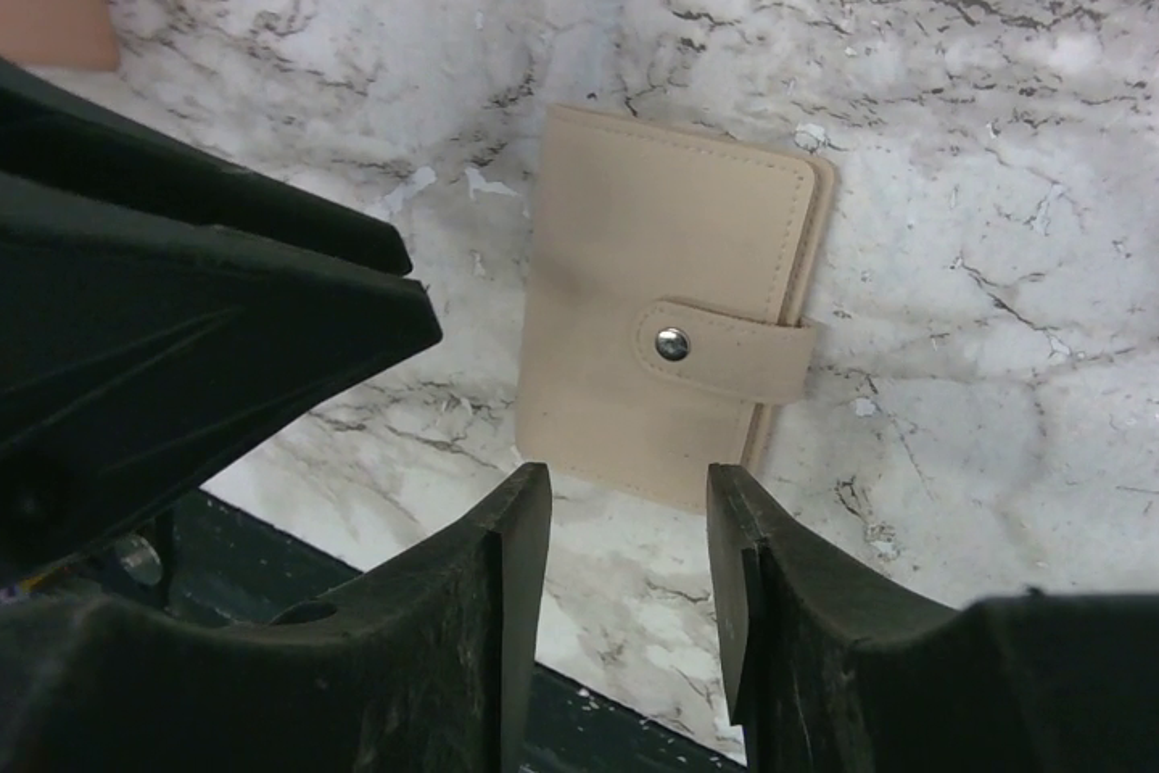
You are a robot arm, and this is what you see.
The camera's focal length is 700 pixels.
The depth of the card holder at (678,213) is 19cm.
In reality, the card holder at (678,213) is 9cm wide.
